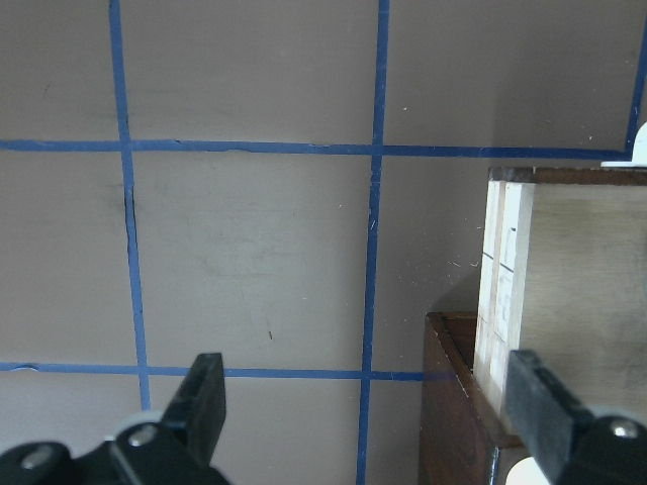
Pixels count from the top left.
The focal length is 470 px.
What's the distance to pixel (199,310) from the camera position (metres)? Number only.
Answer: 0.487
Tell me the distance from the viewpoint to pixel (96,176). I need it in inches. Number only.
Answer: 17.9
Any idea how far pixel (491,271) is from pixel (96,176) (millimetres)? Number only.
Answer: 370
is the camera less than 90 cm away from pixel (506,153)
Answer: yep
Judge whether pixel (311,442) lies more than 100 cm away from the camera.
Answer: nope
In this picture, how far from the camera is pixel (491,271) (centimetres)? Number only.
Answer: 34.1
